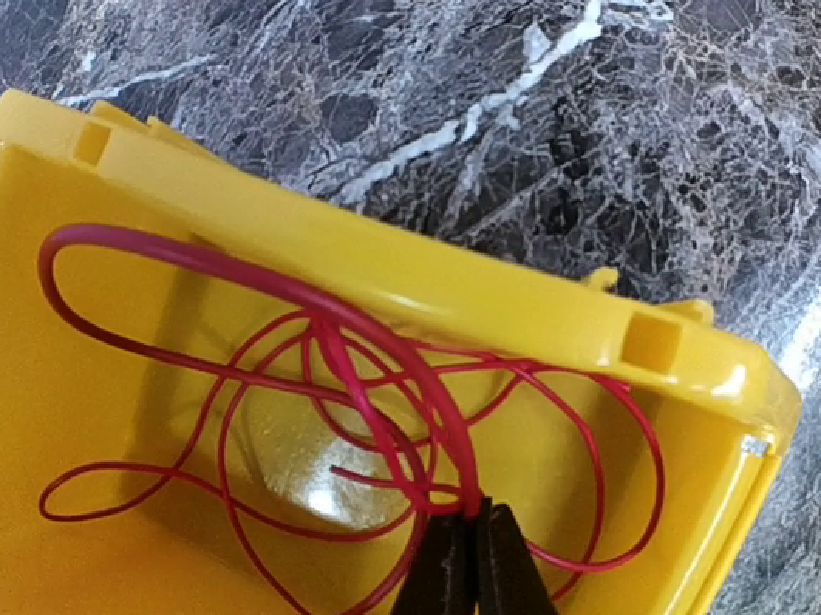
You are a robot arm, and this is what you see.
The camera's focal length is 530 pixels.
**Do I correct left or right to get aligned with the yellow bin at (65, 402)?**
left

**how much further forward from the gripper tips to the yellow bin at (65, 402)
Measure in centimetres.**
1.6

